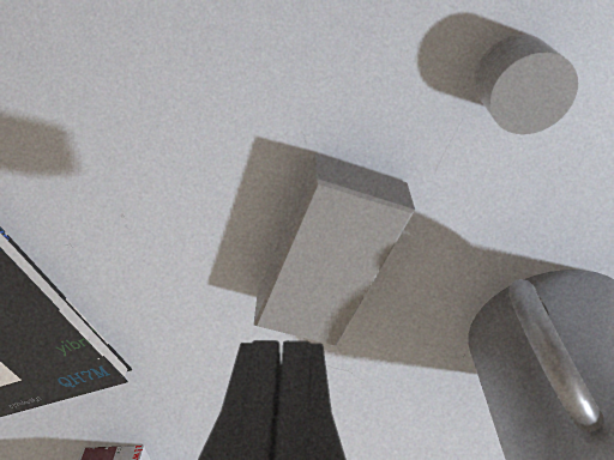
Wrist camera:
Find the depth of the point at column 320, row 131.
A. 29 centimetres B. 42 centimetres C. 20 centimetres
C

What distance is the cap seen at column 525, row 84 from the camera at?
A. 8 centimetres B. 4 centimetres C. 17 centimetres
C

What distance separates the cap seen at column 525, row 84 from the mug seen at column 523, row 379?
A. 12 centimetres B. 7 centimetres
A

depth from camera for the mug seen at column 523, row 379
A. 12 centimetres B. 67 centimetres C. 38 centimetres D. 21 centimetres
D

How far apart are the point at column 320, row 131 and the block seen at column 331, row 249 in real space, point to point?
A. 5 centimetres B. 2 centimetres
A

